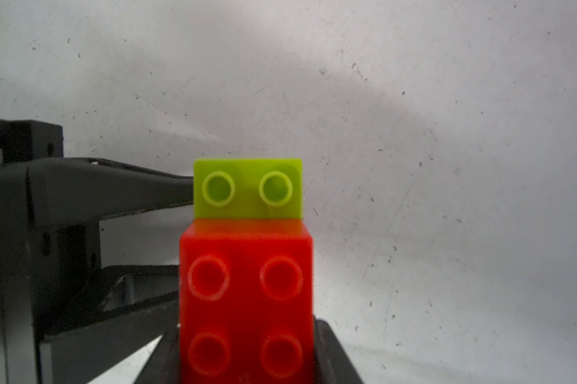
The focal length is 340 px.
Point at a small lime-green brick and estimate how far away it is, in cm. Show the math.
Position in the image: (246, 187)
Endpoints: (194, 188), (301, 188)
Apparent size = 301 - 194 = 107 px
Physical size ~ 3.1 cm
Distance from the camera = focal length * physical size / apparent size = 340 * 3.1 / 107 = 9.9 cm
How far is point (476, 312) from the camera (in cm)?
16.4
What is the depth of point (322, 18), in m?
0.18
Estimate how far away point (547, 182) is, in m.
0.16
